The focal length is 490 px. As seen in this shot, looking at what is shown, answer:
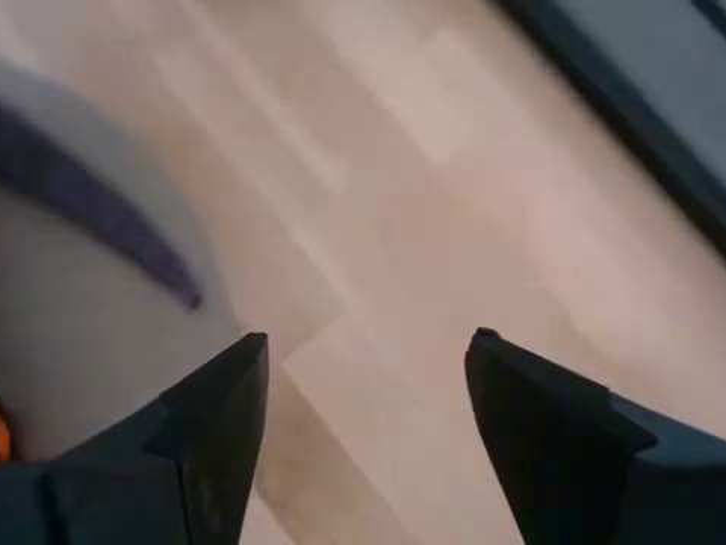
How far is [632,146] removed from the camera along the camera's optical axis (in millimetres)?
302

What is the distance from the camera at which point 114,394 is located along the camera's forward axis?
231mm

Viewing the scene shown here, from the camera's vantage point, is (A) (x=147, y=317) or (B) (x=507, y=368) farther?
(A) (x=147, y=317)

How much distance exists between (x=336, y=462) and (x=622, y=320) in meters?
0.181

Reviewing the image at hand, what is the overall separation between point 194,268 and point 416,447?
0.149 m

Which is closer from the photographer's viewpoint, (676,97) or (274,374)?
(274,374)

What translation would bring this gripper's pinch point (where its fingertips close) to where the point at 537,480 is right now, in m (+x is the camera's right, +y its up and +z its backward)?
(0.026, -0.015, 0.029)

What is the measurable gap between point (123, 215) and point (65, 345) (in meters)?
0.072

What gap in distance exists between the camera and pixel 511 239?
0.927ft

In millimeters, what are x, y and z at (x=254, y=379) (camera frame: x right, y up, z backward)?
(-19, -19, -83)

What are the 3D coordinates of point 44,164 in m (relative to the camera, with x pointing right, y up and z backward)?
(-0.169, 0.057, -0.242)

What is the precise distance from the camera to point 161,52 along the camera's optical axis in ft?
0.865

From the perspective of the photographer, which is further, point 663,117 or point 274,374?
point 663,117

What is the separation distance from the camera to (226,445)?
0.226 feet

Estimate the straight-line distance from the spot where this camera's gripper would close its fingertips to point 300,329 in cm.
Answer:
14.8

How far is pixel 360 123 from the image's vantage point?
0.277 meters

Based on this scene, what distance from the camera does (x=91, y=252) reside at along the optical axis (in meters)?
0.240

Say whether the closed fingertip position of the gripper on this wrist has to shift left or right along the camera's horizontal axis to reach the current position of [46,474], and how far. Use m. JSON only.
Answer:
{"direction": "left", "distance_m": 0.024}

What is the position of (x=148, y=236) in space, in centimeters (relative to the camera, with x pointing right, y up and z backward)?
(-11.3, 1.9, -24.6)

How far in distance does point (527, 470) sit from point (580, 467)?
0.015m

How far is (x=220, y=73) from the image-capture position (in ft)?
0.879

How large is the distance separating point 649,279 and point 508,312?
9.0 centimetres

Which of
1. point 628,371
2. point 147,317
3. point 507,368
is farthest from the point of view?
point 628,371

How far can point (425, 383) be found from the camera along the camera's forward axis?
10.27 inches

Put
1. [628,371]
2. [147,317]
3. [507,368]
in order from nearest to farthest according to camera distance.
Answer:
[507,368] → [147,317] → [628,371]

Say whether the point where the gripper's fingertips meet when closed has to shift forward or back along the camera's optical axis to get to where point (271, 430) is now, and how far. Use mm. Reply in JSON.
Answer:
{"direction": "forward", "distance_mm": 133}

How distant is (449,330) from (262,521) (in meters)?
0.137
